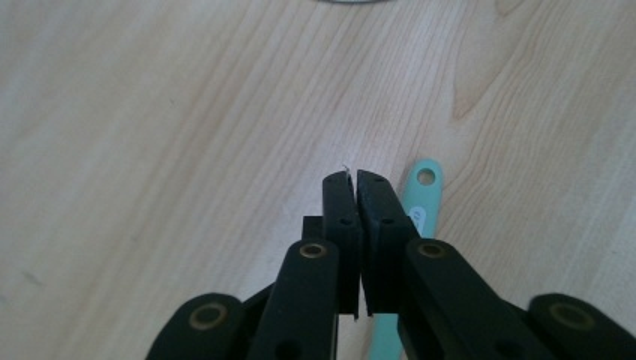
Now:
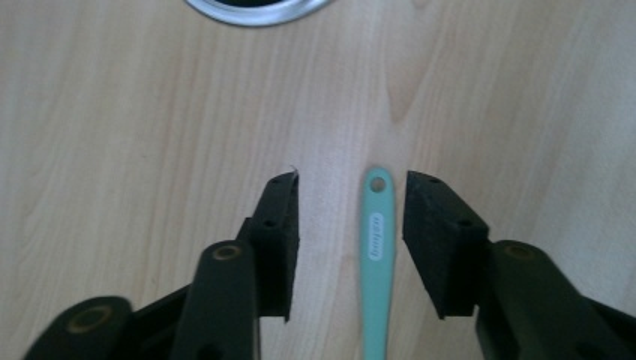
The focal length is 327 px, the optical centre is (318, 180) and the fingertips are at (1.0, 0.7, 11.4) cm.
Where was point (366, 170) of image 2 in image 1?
[414, 162]
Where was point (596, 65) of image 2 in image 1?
out of view
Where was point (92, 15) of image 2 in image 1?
out of view
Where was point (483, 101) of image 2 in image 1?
[557, 115]
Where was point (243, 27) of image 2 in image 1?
[317, 0]
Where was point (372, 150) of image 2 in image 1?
[425, 143]
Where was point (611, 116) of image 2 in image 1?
out of view
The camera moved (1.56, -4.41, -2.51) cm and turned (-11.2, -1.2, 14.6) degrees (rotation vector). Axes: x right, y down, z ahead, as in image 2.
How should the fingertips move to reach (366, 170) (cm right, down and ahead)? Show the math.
In image 1: (414, 162)
Lens distortion: small
With the camera's turn undone = (414, 162) rotated by (11.2, 1.2, -14.6) degrees = (409, 71)
Parallax in y = 71 - 170 = -99 px
Pixels from centre = 71 - 180 = -109 px
Depth = (focal length * move down - pixels from centre * move ahead) / parallax = (327 * (-4.41) - (-109) * (-2.51)) / (-99) = (-1442.07 - 273.59) / (-99) = -1715.66 / (-99) = 17.3 cm
Right of the camera = (x - centre x) * depth / focal length = (366 - 318) * 17.3 / 327 = 2.5 cm
Down from the camera = (y - centre y) * depth / focal length = (170 - 180) * 17.3 / 327 = -0.5 cm
Offset = (right, down, depth) - fingertips = (2.5, -0.5, 17.3) - (1.0, 0.7, 11.4) = (1.5, -1.2, 5.9) cm
Between the fingers? no
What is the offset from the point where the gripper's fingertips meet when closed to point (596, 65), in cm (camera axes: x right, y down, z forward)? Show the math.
In image 1: out of view, so can't triangulate
Depth: about 14.4 cm
Right of the camera: about 12.4 cm
Down from the camera: about -5.1 cm
Offset = (right, down, depth) - fingertips = (12.4, -5.1, 14.4) - (1.0, 0.7, 11.4) = (11.4, -5.8, 3.0) cm
Between the fingers? no
